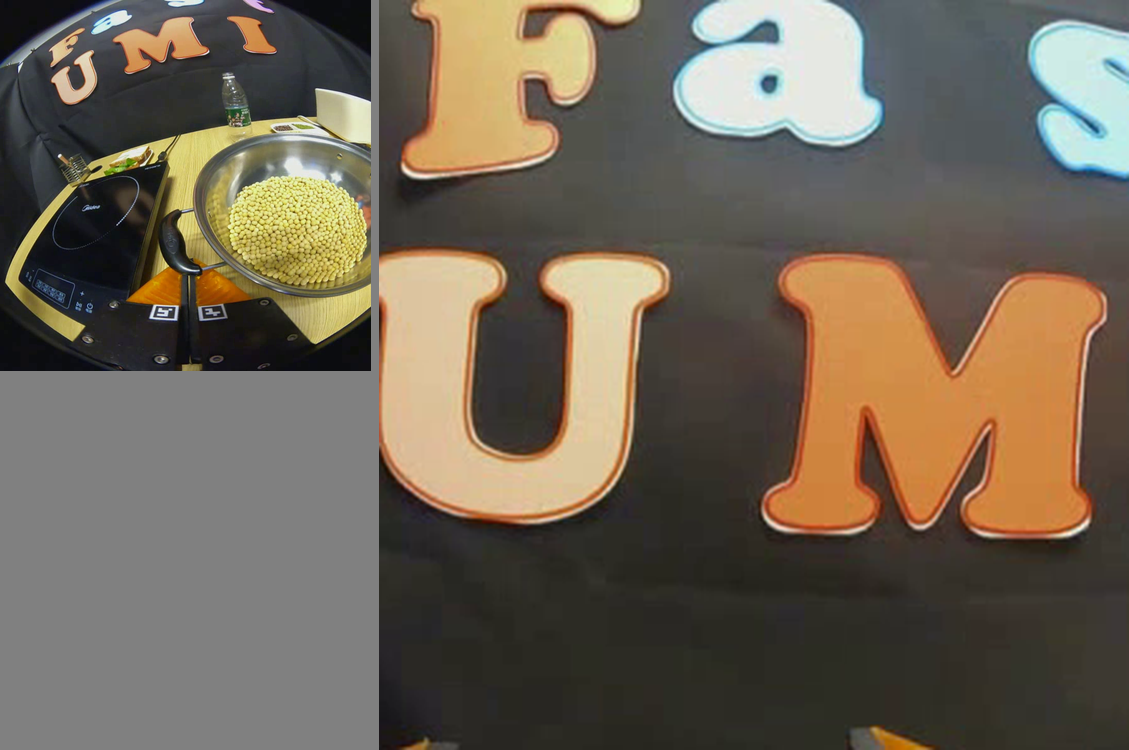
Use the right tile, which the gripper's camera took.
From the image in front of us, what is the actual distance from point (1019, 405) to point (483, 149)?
0.666 metres

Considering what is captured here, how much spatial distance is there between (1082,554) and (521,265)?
686mm

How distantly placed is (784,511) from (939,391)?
208mm

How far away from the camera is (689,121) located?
86.1 centimetres

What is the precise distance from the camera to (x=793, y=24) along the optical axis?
2.969 ft

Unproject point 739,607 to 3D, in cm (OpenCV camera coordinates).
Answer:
(-0.9, 25.5, 74.8)

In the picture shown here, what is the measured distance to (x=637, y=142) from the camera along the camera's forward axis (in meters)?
0.851

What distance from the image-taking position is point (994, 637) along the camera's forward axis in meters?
0.761

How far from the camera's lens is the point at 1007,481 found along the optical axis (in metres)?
0.794

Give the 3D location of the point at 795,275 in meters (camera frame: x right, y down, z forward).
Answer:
(0.044, -0.116, 0.820)

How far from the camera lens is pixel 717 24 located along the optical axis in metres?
0.899

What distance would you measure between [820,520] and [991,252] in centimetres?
37.4

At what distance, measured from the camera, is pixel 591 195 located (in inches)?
32.82

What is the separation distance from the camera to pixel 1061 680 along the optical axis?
764 mm

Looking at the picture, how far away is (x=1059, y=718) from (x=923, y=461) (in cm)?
36.6

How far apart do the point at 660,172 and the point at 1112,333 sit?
1.765 feet

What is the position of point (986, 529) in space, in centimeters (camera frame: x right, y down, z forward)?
(24.1, 17.6, 78.5)

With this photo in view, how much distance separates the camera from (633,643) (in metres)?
0.734
